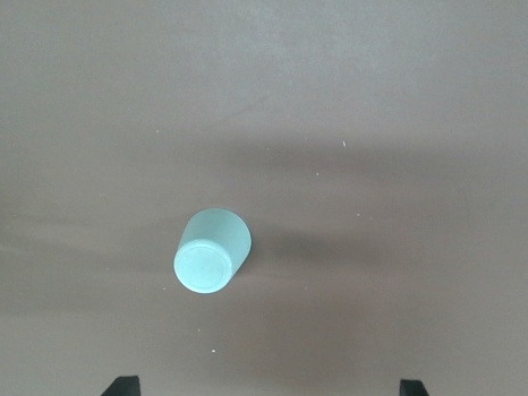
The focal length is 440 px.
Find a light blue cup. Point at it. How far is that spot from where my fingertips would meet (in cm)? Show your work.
Where the fingertips would meet: at (274, 389), depth: about 16.4 cm
Light blue cup: at (215, 242), depth: about 41.8 cm
Forward = object depth - fingertip depth = 41.8 - 16.4 = 25.4 cm
Right of the fingertips: about -7.2 cm
Down from the fingertips: about -4.8 cm
Straight-line distance = sqrt(forward^2 + right^2 + down^2) = sqrt(25.4^2 + (-7.2)^2 + (-4.8)^2) = 26.8 cm
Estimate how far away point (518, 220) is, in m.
0.48
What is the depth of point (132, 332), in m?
0.54
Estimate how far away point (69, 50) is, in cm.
44.0
